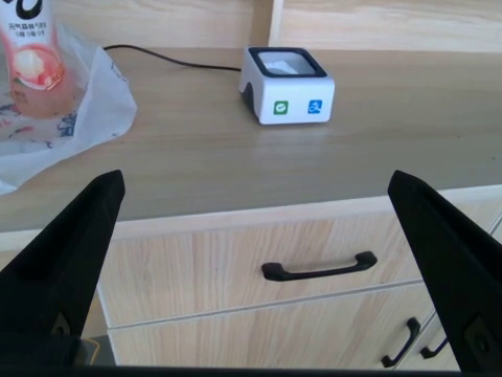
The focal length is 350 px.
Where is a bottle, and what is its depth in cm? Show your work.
Position in the image: (40, 78)
Opposite edges: (8, 62), (58, 48)
Size in pixels = √((58 - 8)² + (62 - 48)²) = 52 px
Actual size ≈ 5.2 cm
Distance from the camera = focal length · actual size / size in pixels = 350 · 5.2 / 52 = 35.0 cm
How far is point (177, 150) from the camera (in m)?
0.365
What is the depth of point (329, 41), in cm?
71.8
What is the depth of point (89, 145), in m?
0.336
